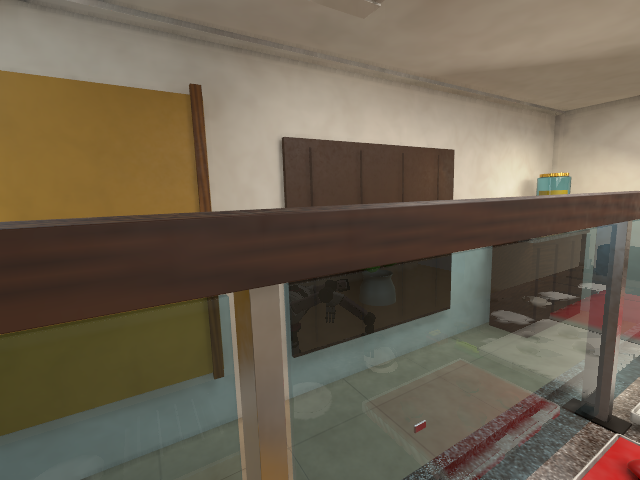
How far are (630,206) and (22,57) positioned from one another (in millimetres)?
3157

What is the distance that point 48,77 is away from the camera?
1.892 metres

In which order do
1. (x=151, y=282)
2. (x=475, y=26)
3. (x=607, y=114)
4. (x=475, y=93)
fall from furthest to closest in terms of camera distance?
(x=607, y=114) > (x=475, y=93) > (x=475, y=26) > (x=151, y=282)

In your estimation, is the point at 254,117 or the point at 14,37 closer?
the point at 14,37

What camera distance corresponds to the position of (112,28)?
2.080 meters

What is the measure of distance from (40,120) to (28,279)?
226.6cm

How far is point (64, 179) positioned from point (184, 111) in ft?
2.943

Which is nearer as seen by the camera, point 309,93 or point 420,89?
point 309,93

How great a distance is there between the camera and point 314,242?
46.1 cm

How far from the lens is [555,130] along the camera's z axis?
16.915ft

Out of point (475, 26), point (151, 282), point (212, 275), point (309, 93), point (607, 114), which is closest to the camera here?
point (151, 282)

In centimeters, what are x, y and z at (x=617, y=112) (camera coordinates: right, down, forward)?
(429.3, -184.0, 448.5)

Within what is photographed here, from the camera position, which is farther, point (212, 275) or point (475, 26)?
point (475, 26)

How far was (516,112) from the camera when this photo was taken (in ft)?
14.957

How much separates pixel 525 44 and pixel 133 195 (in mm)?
3414

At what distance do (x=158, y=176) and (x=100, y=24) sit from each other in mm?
1019

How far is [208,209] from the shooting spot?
241.3cm

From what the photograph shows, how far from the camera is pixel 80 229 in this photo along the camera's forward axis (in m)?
0.318

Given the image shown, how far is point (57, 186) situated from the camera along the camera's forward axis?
6.447 ft

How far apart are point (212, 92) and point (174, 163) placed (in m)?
0.652

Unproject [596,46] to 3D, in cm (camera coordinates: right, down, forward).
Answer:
(246.1, -172.2, 276.7)

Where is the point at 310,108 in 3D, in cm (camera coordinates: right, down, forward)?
(-8.8, -121.6, 287.5)

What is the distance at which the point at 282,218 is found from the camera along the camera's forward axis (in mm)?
431
